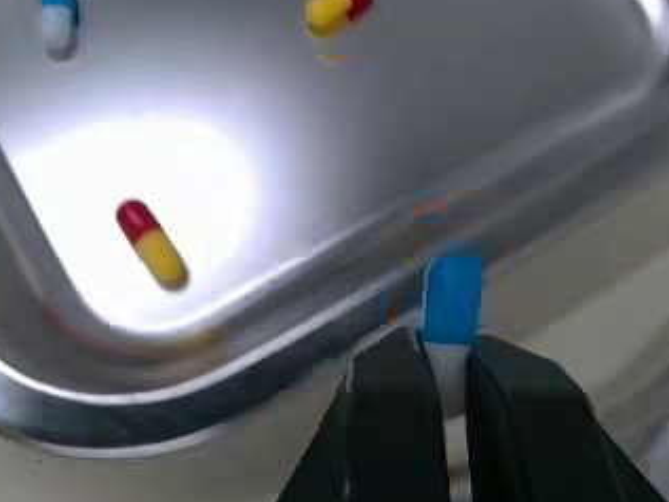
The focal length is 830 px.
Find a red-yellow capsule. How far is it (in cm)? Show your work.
Position in the image: (138, 222)
Edges: (124, 202), (180, 287)
Size in pixels = √((180 − 124)² + (287 − 202)²) = 102 px
Physical size ≈ 2.3 cm
Distance = focal length × physical size ÷ size in pixels = 830 × 2.3 ÷ 102 = 18.7 cm
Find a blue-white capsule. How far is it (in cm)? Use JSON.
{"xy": [58, 22], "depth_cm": 19.2}
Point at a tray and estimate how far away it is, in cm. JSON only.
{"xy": [587, 7], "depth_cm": 20.7}
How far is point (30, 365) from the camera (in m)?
0.15
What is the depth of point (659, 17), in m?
0.20
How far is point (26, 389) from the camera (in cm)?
14.7
